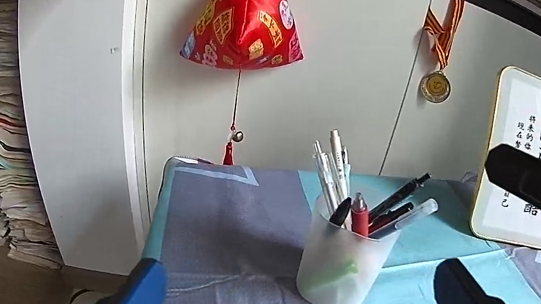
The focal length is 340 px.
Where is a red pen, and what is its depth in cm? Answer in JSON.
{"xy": [362, 211], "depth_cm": 23.4}
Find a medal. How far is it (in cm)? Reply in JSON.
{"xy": [435, 85], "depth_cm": 65.2}
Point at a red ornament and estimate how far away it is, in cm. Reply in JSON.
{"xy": [246, 27], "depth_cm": 40.3}
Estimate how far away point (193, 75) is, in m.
0.58
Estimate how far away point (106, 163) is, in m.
0.58
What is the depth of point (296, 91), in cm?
63.2
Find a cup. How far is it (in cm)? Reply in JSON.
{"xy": [341, 264], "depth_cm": 25.0}
